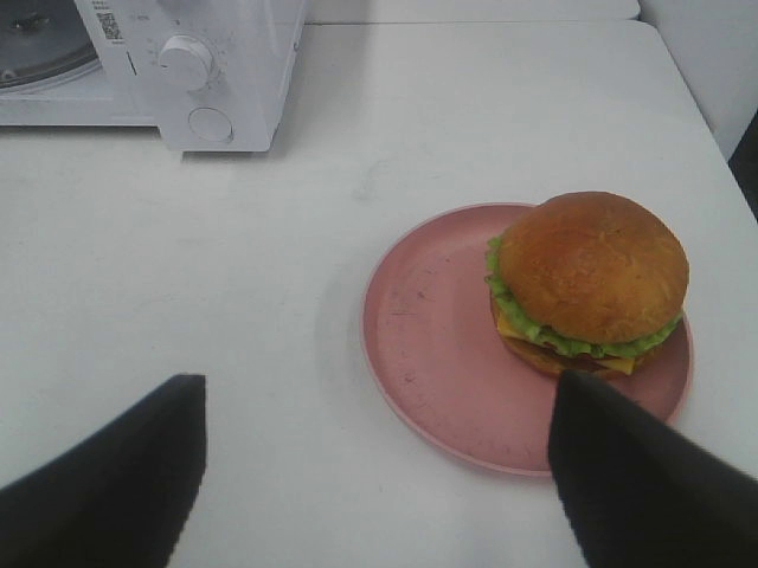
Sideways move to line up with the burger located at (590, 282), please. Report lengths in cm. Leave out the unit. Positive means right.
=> 11.9
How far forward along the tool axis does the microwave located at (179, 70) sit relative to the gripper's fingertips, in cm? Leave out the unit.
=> 36.7
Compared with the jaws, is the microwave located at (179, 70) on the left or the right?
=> left
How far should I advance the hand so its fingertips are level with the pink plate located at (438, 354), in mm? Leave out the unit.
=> 246
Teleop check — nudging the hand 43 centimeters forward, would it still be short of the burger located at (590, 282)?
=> No
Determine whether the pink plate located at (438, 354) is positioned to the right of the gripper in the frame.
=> Yes
